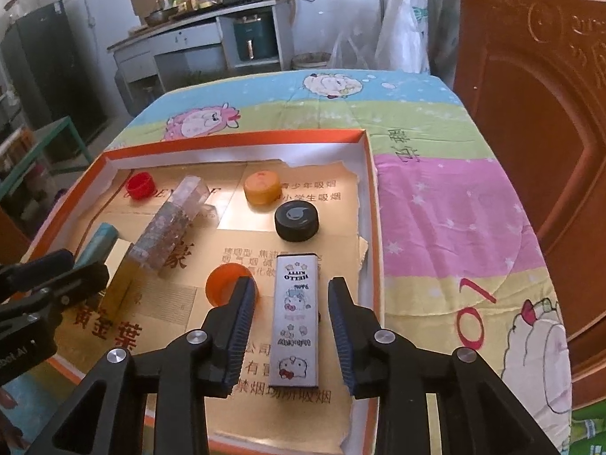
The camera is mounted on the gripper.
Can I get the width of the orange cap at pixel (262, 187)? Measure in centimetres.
2.8 centimetres
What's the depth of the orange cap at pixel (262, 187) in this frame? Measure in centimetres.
20.9 centimetres
